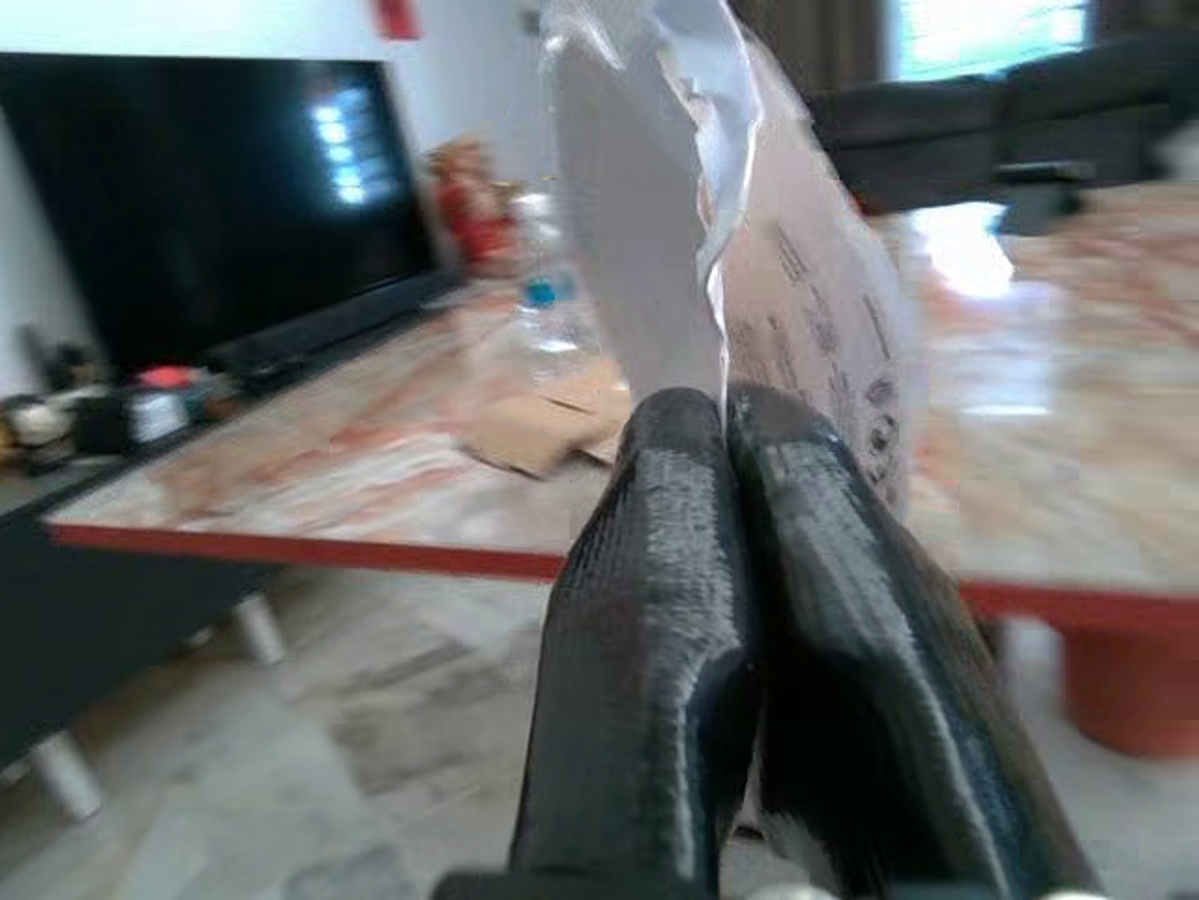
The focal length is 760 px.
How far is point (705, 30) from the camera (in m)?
0.110
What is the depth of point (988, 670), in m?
0.063
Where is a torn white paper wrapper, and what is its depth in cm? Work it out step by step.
Position in the image: (772, 254)
Edge pixels: (600, 318), (846, 195)
Size in the image = sqrt((846 - 600)^2 + (318 - 195)^2) = 275 px
Physical size: about 4.6 cm
Depth = focal length * physical size / size in the image = 760 * 4.6 / 275 = 12.7 cm
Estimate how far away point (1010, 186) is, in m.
0.819
